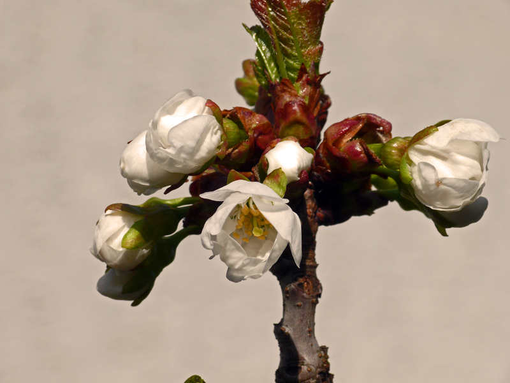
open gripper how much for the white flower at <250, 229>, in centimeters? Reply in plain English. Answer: To fit around the white flower at <250, 229>, the fingers should spread 1.7 centimeters.
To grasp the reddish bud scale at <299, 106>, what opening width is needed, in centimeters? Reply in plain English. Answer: The width of the reddish bud scale at <299, 106> is 1.0 centimeters.
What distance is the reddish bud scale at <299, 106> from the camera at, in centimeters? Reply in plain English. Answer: In camera coordinates, the reddish bud scale at <299, 106> has a depth of 12.8 centimeters.
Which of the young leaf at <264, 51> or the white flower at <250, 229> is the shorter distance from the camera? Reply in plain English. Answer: Of the young leaf at <264, 51> and the white flower at <250, 229>, nearest the camera position is the white flower.
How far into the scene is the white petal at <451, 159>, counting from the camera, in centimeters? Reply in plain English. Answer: The white petal at <451, 159> sits 11.7 centimeters from the camera.
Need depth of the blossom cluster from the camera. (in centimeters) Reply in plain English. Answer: The z-distance from the camera to the blossom cluster is 11.4 centimeters.
